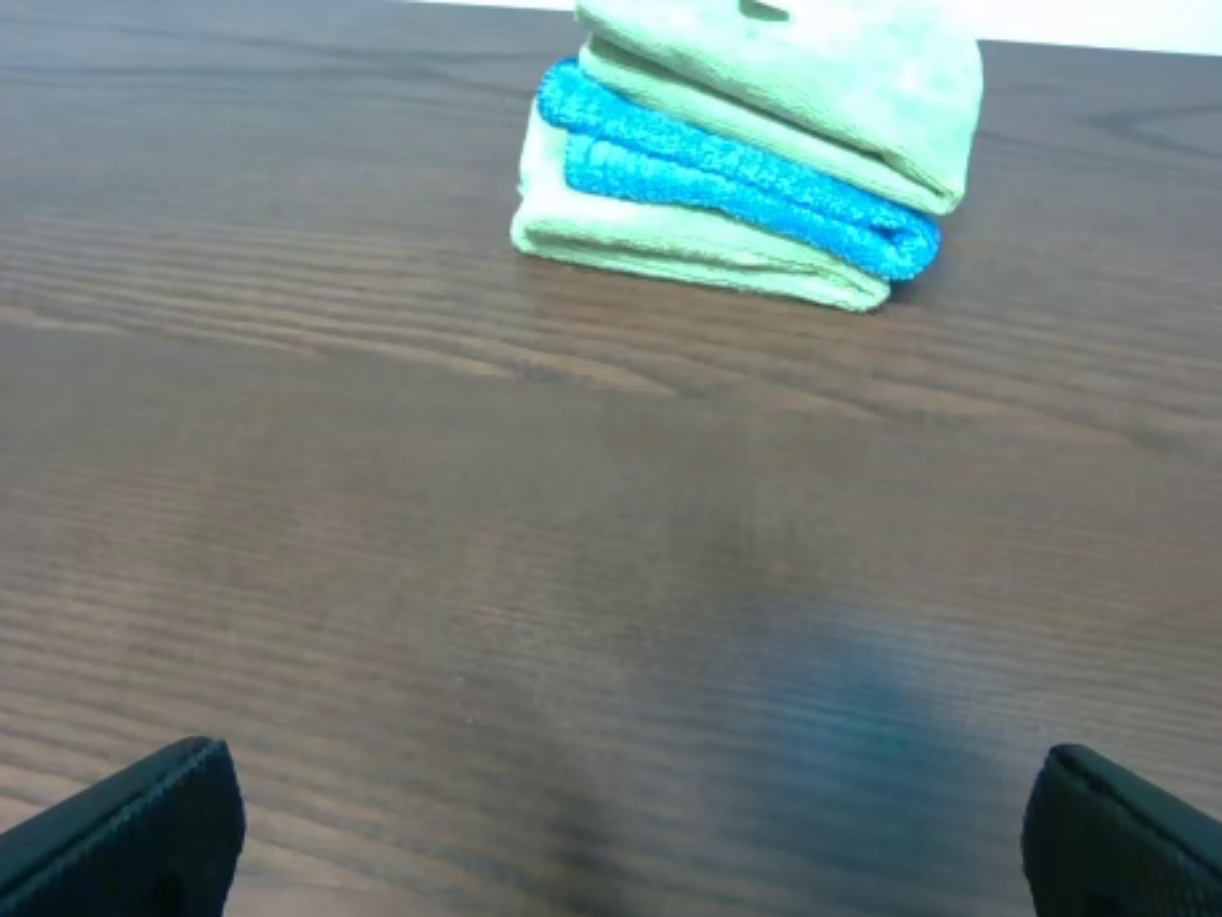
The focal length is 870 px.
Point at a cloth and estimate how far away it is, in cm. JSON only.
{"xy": [638, 158], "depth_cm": 32.1}
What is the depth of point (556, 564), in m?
0.267
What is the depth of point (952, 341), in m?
0.338
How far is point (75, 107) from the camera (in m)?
0.471
